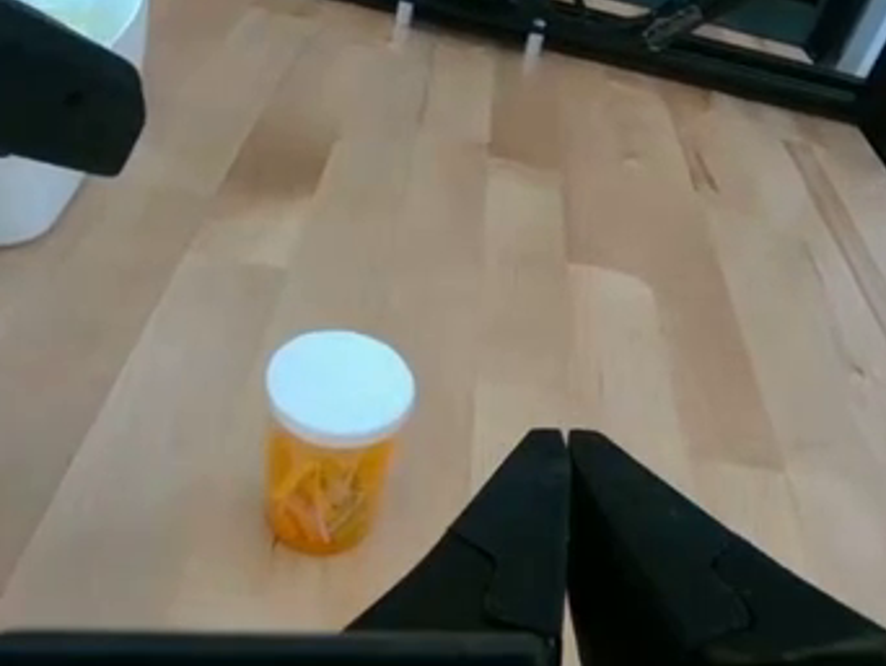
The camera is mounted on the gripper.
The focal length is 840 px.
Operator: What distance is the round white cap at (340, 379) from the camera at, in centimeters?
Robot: 25.9
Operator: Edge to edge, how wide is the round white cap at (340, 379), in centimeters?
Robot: 4.4
